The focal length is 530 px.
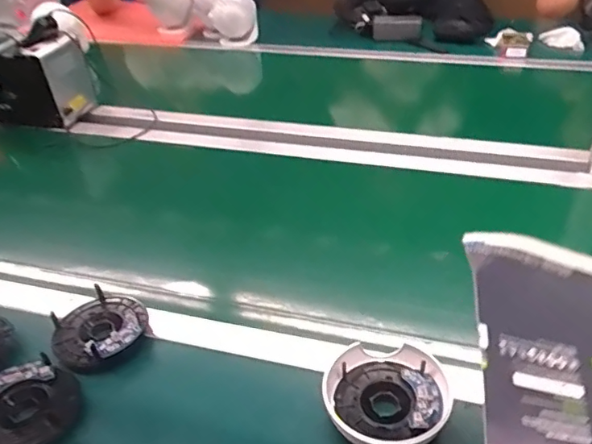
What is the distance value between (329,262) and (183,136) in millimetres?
363

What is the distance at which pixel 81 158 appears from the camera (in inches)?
39.85

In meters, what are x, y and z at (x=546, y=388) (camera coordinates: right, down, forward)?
(0.150, 0.100, 0.302)

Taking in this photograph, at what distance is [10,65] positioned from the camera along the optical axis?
0.956 metres

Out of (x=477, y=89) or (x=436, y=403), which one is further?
(x=477, y=89)

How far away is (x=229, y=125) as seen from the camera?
3.351ft

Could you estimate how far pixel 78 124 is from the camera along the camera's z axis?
1064 millimetres

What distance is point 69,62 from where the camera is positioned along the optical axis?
108.3 centimetres

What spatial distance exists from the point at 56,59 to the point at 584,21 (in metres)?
1.282

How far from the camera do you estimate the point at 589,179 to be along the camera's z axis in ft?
2.750

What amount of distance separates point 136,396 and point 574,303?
0.415m

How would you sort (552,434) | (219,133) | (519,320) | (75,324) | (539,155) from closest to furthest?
1. (552,434)
2. (519,320)
3. (75,324)
4. (539,155)
5. (219,133)

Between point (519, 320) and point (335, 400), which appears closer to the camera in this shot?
point (519, 320)

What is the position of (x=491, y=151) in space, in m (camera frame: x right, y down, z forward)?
(0.344, -0.124, 0.917)

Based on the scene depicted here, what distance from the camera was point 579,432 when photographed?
294mm

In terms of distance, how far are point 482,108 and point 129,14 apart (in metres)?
1.280

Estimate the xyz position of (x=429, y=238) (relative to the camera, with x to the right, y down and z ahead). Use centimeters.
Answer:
(24.3, 3.0, 94.2)

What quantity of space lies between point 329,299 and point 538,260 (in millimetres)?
724

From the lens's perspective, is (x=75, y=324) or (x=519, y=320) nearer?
(x=519, y=320)

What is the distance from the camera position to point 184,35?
155.2 cm

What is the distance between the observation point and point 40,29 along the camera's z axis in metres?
1.018

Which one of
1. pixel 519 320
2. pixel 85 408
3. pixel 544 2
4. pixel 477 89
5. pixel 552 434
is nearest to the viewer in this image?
pixel 552 434

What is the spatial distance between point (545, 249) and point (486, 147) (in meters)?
0.598
